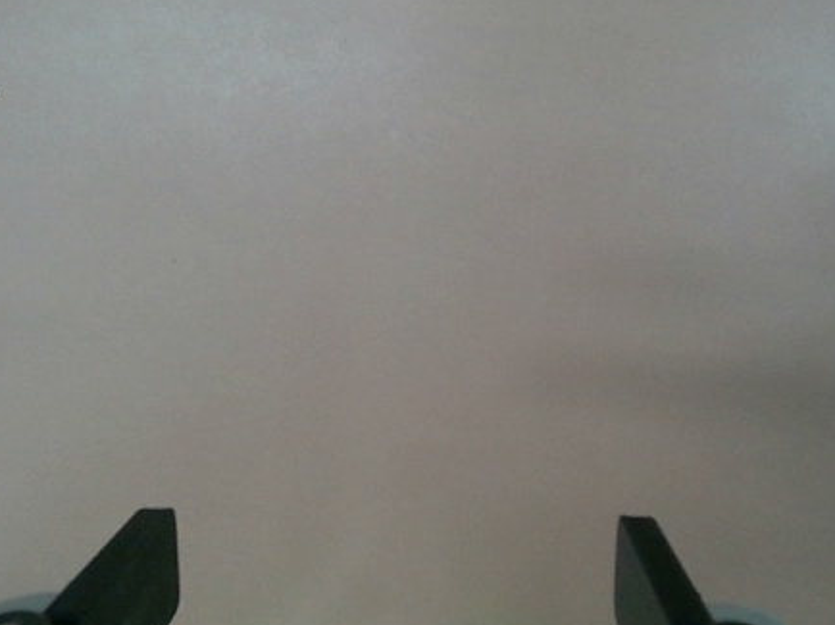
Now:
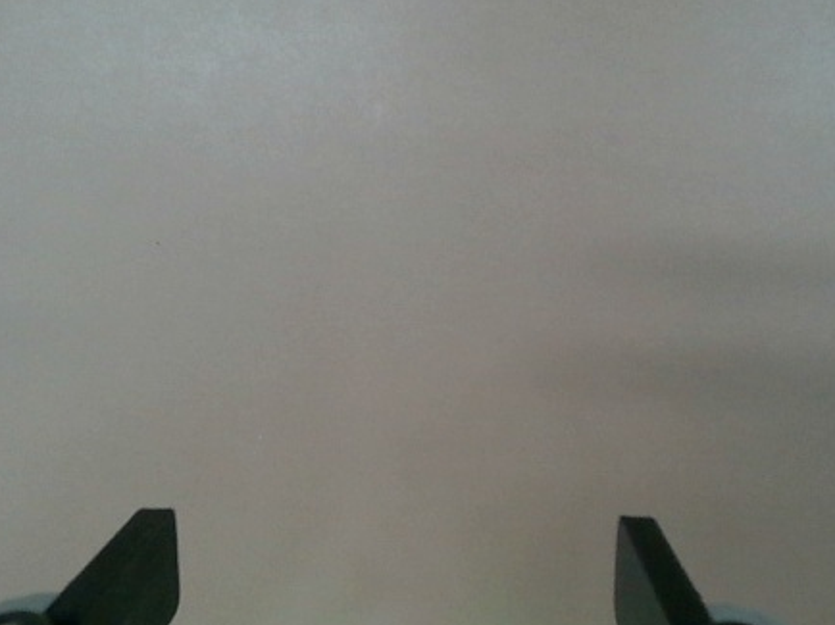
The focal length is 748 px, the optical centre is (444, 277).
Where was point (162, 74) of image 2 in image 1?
[184, 96]
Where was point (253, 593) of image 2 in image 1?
[255, 604]
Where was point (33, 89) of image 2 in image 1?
[57, 107]
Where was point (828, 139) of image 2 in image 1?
[826, 177]
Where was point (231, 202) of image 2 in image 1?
[247, 223]
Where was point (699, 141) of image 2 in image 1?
[702, 176]
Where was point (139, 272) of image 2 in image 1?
[154, 287]
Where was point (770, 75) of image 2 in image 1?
[772, 115]
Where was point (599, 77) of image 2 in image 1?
[607, 112]
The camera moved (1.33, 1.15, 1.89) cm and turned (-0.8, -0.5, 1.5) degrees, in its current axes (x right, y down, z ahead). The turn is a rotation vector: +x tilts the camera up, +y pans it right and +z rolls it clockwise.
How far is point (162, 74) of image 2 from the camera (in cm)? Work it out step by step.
Same point in image 1: (184, 96)
Lens distortion: small
Corrected for the turn = (184, 96) rotated by (0.8, 0.5, -1.5) degrees = (186, 92)
Disparity in x = 186 - 162 = 24 px
Pixels from centre = 186 - 444 = -258 px
Depth = (focal length * move right - pixels from centre * move ahead) / disparity = (748 * 1.33 - (-258) * 1.89) / 24 = (994.84 - (-487.62)) / 24 = 1482.46 / 24 = 61.8 cm
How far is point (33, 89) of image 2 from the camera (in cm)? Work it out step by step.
Same point in image 1: (57, 107)
Lens distortion: small
Corrected for the turn = (57, 107) rotated by (0.8, 0.5, -1.5) degrees = (60, 107)
Disparity in x = 60 - 33 = 27 px
Pixels from centre = 60 - 444 = -384 px
Depth = (focal length * move right - pixels from centre * move ahead) / disparity = (748 * 1.33 - (-384) * 1.89) / 27 = (994.84 - (-725.76)) / 27 = 1720.6 / 27 = 63.7 cm
